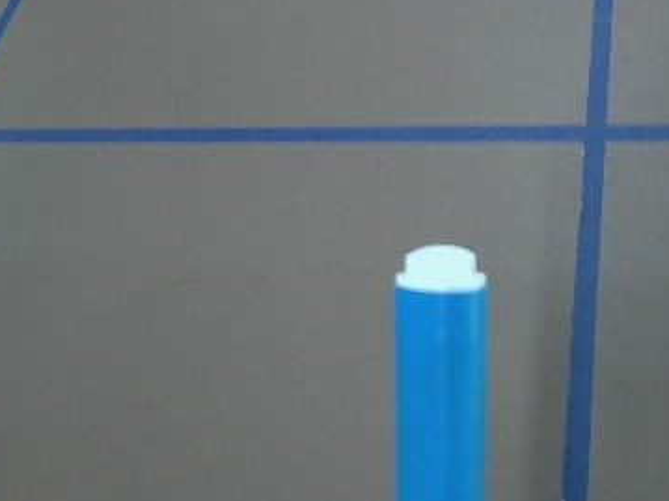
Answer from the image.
(1) Any blue pen in view? Reply YES or NO.
Solution: YES
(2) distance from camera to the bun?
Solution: no bun in this image
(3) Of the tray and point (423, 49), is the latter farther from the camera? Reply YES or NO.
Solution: no tray visible
